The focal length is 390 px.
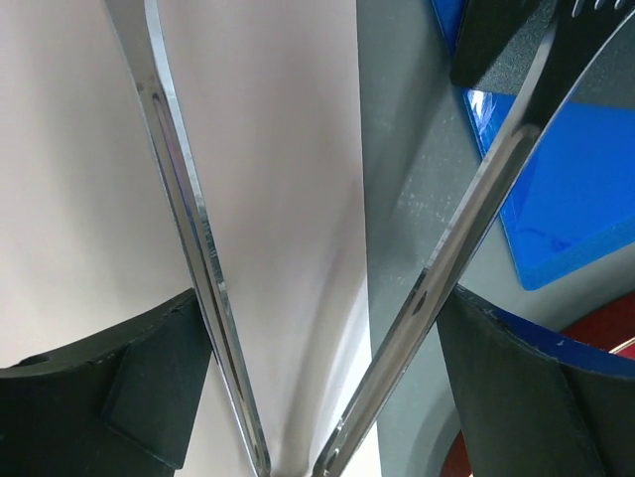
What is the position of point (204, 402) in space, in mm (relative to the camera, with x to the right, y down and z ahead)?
(-50, 69, 164)

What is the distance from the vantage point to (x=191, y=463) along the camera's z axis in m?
0.176

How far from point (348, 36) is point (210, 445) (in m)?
0.174

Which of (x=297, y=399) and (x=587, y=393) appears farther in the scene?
(x=297, y=399)

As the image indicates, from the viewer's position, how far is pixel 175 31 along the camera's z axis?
111 mm

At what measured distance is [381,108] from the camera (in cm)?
13.0

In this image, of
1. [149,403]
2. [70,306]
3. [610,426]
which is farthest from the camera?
[70,306]

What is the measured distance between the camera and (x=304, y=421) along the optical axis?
174 mm

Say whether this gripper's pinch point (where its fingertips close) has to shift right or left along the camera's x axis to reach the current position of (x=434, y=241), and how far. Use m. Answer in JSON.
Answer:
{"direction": "right", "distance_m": 0.044}

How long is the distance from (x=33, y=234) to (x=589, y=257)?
0.710 ft

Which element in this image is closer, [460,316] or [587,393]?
[587,393]

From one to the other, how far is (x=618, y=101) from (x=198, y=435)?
0.698 ft

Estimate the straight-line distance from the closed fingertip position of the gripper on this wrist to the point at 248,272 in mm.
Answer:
30

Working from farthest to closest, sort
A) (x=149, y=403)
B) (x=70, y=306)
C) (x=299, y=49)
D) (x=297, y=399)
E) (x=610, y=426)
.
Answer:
1. (x=297, y=399)
2. (x=70, y=306)
3. (x=299, y=49)
4. (x=149, y=403)
5. (x=610, y=426)

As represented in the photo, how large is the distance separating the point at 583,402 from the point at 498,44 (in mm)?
105

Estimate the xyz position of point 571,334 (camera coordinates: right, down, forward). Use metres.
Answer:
(0.116, 0.044, 0.178)

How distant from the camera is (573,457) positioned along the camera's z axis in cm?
6.7

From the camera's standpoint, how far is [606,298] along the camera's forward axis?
18.1 centimetres

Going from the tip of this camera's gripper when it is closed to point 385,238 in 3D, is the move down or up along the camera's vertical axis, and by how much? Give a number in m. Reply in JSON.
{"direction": "up", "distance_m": 0.019}

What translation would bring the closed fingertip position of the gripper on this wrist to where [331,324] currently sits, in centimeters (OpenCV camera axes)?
(0.3, 1.5, 0.7)

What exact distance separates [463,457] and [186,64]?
0.216m

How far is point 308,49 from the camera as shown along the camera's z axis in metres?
0.118

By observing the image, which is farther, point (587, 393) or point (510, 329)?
point (510, 329)

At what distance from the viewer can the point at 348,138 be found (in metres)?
0.130

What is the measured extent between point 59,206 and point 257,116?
0.230 feet

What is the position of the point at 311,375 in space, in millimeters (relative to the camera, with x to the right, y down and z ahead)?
(-5, 58, 165)

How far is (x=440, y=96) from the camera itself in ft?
0.429
